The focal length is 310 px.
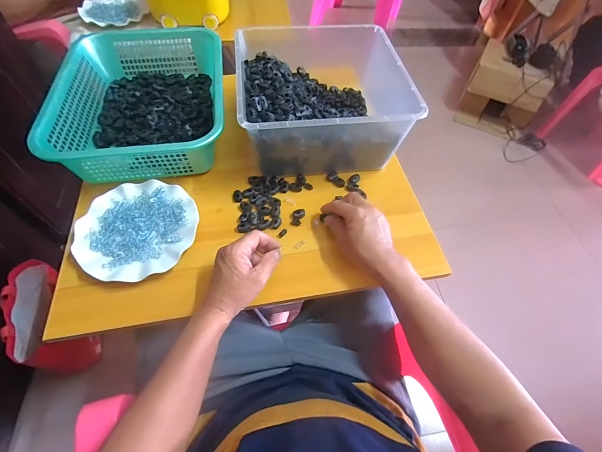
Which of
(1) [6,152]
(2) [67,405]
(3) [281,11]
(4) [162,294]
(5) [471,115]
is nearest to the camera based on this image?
(4) [162,294]

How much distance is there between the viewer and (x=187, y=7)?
84.9 cm

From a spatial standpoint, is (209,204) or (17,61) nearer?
(209,204)

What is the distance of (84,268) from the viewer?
17.80 inches

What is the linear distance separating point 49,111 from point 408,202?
25.54 inches

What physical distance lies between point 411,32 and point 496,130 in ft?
3.091

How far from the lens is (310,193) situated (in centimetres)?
57.6

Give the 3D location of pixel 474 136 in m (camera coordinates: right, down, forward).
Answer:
(0.796, -0.408, 1.432)

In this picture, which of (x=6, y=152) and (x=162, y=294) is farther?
(x=6, y=152)

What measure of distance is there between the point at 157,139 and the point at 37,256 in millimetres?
535

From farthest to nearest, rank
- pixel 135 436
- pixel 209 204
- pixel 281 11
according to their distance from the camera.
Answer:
pixel 281 11 → pixel 209 204 → pixel 135 436

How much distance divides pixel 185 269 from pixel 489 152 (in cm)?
142.9

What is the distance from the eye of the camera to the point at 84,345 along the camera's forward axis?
826 mm

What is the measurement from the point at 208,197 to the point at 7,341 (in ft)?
1.848

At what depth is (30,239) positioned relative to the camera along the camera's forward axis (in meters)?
0.816

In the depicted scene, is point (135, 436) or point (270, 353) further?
point (270, 353)

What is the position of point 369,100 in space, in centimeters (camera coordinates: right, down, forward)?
(15.1, -27.7, 69.1)

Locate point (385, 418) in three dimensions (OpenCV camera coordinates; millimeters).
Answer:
(114, 261, 423)

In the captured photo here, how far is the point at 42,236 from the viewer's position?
0.851m

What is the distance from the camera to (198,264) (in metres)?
0.494

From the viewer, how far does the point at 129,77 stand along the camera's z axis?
0.723 metres

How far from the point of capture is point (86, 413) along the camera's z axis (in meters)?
0.371

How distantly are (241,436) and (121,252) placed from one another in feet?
1.045
